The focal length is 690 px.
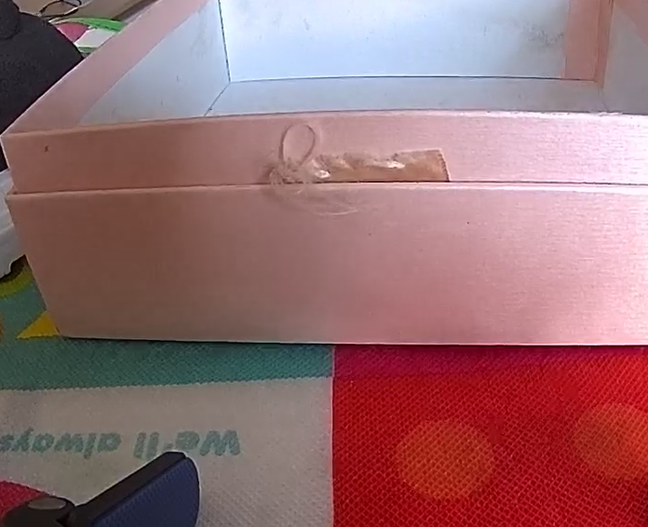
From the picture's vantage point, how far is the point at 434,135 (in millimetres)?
152

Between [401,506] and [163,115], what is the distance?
18.9cm

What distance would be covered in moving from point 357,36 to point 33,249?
201 mm

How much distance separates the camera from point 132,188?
0.17m

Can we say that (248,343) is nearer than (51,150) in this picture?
No

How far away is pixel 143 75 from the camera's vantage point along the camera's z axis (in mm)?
255

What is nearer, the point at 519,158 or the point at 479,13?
the point at 519,158

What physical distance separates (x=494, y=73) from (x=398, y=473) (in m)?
0.23

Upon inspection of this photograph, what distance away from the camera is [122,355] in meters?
0.20

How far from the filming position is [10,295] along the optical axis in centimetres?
22.8

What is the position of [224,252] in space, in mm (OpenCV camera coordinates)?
(-25, -3, 177)

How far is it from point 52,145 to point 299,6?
191 mm

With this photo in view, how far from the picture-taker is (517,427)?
0.16 m

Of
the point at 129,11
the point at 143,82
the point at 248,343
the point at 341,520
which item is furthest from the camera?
the point at 129,11

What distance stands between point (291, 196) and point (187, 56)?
0.16 meters

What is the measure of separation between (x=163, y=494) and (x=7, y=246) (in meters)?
0.15

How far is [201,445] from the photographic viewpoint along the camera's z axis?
0.17 meters

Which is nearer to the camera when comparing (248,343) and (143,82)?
(248,343)

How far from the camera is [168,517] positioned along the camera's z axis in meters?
0.12

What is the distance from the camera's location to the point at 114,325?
0.20 meters

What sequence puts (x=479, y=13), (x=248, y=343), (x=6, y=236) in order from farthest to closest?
(x=479, y=13)
(x=6, y=236)
(x=248, y=343)

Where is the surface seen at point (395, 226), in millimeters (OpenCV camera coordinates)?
(17, -9, 166)

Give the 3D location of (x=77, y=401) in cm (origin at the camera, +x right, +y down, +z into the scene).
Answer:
(-6.9, 3.7, 18.3)
